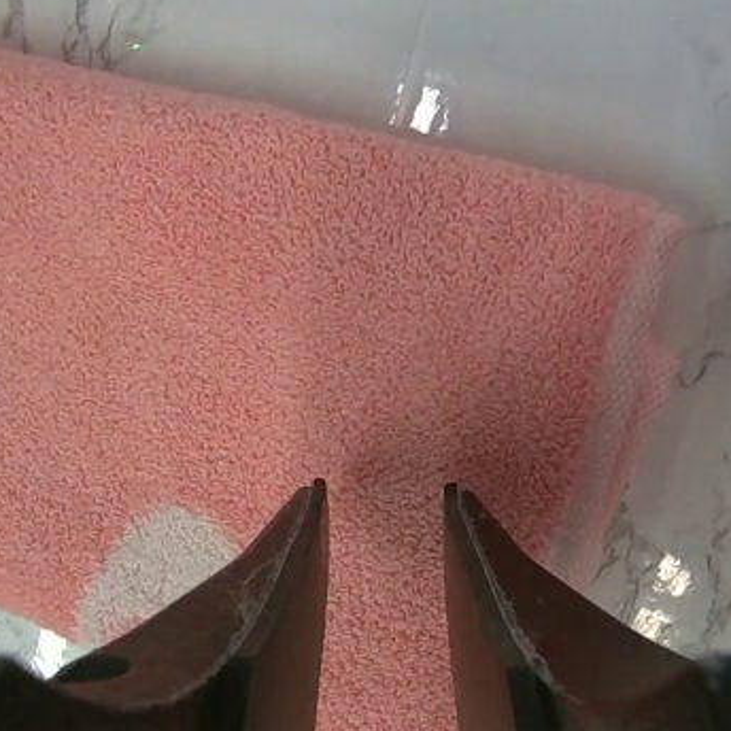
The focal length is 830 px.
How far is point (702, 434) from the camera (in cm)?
15.3
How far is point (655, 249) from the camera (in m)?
0.135
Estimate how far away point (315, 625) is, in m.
0.121
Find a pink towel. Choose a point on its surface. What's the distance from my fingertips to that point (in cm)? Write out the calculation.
Where the fingertips would meet: at (382, 509), depth ≈ 14.9 cm
Pink towel: at (88, 311), depth ≈ 16.6 cm
Forward = object depth - fingertip depth = 16.6 - 14.9 = 1.7 cm
Right of the fingertips ≈ -5.9 cm
Down from the fingertips ≈ -3.7 cm
Distance = √(forward² + right² + down²) = √(1.7² + (-5.9)² + (-3.7)²) = 7.2 cm
